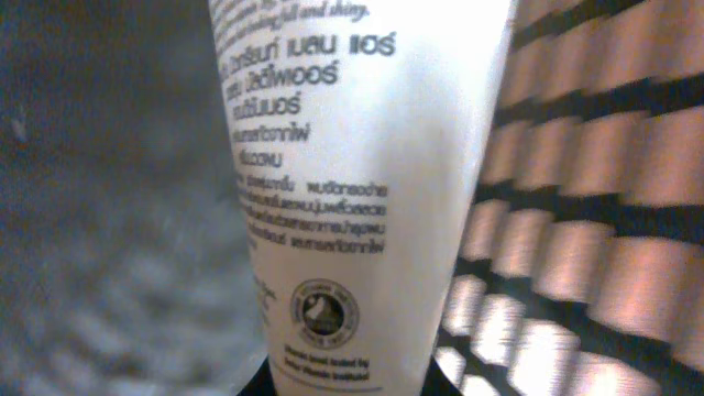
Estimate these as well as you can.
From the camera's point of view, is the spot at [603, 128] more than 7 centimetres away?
yes

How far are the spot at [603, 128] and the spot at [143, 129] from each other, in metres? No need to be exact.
0.19

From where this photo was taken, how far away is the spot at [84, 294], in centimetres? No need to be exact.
17

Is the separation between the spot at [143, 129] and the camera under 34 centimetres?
yes

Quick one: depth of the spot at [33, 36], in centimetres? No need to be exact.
16

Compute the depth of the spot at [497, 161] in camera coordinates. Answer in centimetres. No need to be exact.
15

